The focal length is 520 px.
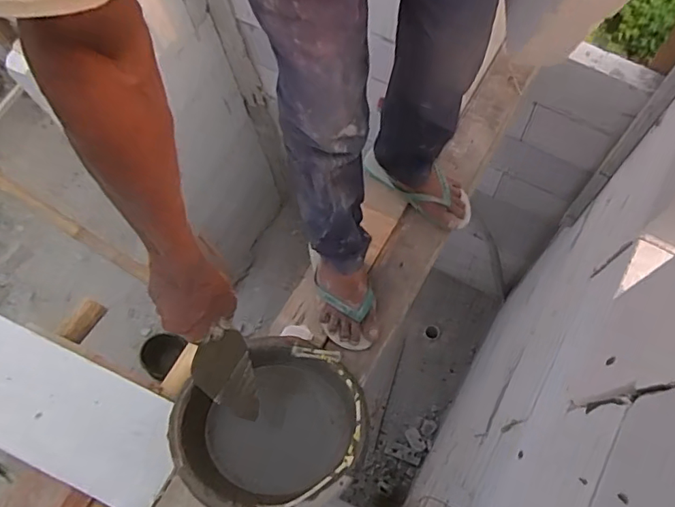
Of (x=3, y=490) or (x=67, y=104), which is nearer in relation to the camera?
(x=67, y=104)

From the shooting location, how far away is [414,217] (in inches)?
44.97

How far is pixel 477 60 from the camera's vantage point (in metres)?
0.756

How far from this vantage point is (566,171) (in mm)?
1830

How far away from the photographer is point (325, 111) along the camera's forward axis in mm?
666

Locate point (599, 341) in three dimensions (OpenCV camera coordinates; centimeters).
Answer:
(37.9, 12.6, 70.6)

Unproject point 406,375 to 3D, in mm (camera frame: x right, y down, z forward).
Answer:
(392, 685, 2838)

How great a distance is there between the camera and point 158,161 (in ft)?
1.477

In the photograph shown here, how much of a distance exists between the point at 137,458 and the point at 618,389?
2.787 feet

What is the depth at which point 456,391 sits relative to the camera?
110.73 inches

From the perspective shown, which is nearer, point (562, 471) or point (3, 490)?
point (562, 471)

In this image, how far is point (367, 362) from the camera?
103.0 centimetres

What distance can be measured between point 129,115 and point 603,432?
0.536m

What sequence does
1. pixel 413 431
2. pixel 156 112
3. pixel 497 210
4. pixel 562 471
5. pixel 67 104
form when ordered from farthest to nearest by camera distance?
pixel 413 431 > pixel 497 210 > pixel 562 471 > pixel 156 112 > pixel 67 104

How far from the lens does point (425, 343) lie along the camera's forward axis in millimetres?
2899

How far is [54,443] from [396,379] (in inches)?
81.13

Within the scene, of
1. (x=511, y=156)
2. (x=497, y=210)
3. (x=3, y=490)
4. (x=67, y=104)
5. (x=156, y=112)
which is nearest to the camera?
(x=67, y=104)

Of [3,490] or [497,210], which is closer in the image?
[3,490]

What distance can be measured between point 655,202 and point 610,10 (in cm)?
36.6

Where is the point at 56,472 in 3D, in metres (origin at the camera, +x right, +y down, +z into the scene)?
(-0.489, 0.389, 0.945)

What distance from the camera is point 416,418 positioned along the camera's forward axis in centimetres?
274.9

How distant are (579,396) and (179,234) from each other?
1.791 feet

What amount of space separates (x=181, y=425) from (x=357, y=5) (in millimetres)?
627
